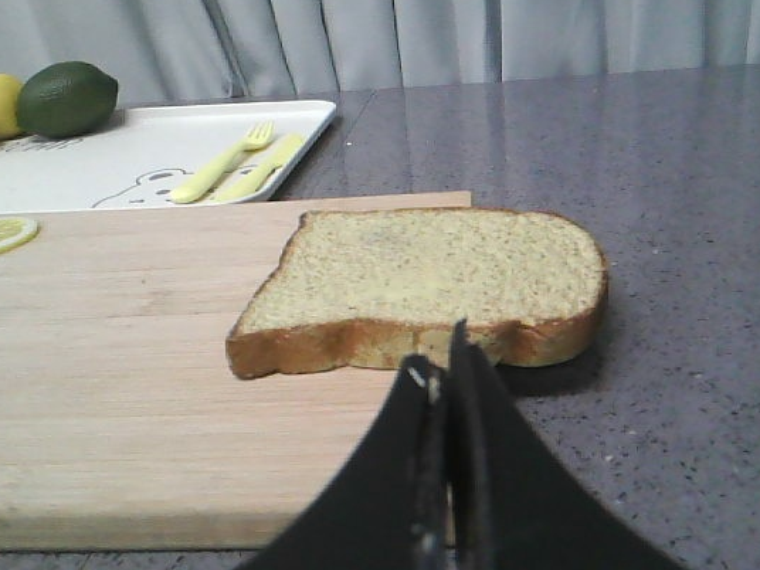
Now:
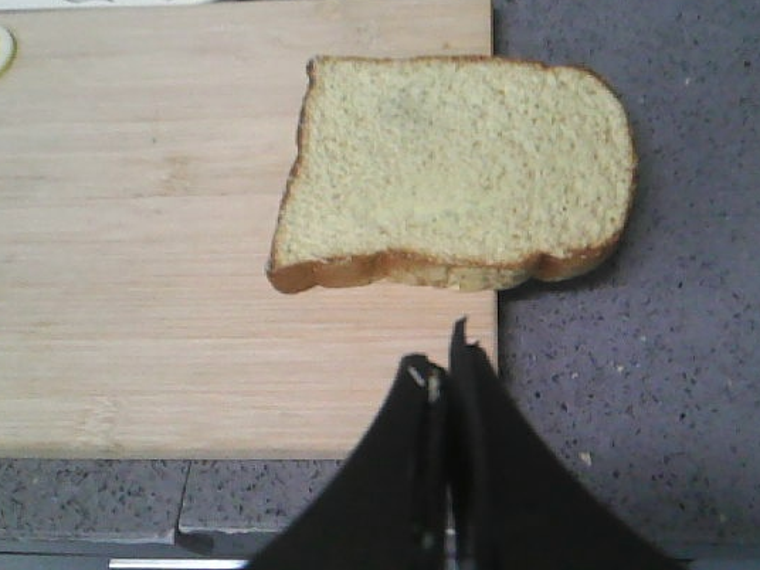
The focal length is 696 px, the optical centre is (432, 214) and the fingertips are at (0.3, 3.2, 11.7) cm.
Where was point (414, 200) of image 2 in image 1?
[386, 288]
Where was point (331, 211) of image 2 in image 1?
[302, 297]
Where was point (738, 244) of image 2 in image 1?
[724, 358]
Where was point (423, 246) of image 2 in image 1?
[391, 315]
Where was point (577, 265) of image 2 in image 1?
[551, 337]
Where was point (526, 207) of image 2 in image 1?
[497, 291]
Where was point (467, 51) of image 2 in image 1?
[446, 205]
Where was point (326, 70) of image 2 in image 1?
[317, 218]
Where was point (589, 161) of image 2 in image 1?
[559, 265]
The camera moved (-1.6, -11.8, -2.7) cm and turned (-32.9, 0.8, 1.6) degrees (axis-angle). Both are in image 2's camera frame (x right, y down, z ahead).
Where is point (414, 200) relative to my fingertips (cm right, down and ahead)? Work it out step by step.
Same point in image 1: (386, 288)
Lens distortion: small
Corrected for the turn = (386, 288) rotated by (32.9, -0.8, -1.6) degrees = (366, -136)
Disparity in y = -136 − 200 = -336 px
Pixels from centre = -136 − 214 = -350 px
Depth = (focal length × move down − pixels from centre × move ahead) / disparity = (696 × (-11.8) − (-350) × (-2.7)) / (-336) = (-8212.8 − 945) / (-336) = -9157.8 / (-336) = 27.3 cm
Right of the camera = (x − centre x) × depth / focal length = (414 − 432) × 27.3 / 696 = -0.7 cm
Down from the camera = (y − centre y) × depth / focal length = (200 − 214) × 27.3 / 696 = -0.5 cm
Offset = (right, down, depth) − fingertips = (-0.7, -0.5, 27.3) − (0.3, 3.2, 11.7) = (-1.0, -3.7, 15.6) cm
Would the fingertips close on that exact spot? no
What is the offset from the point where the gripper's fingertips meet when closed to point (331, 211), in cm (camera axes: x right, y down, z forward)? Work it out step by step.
Same point in image 1: (302, 297)
Lens distortion: small
Corrected for the turn = (302, 297) rotated by (32.9, -0.8, -1.6) degrees = (274, -123)
Disparity in y = -123 − 211 = -334 px
Pixels from centre = -123 − 214 = -337 px
Depth = (focal length × move down − pixels from centre × move ahead) / disparity = (696 × (-11.8) − (-337) × (-2.7)) / (-334) = (-8212.8 − 909.9) / (-334) = -9122.7 / (-334) = 27.3 cm
Right of the camera = (x − centre x) × depth / focal length = (331 − 432) × 27.3 / 696 = -4.0 cm
Down from the camera = (y − centre y) × depth / focal length = (211 − 214) × 27.3 / 696 = -0.1 cm
Offset = (right, down, depth) − fingertips = (-4.0, -0.1, 27.3) − (0.3, 3.2, 11.7) = (-4.3, -3.3, 15.6) cm
Would the fingertips close on that exact spot? no
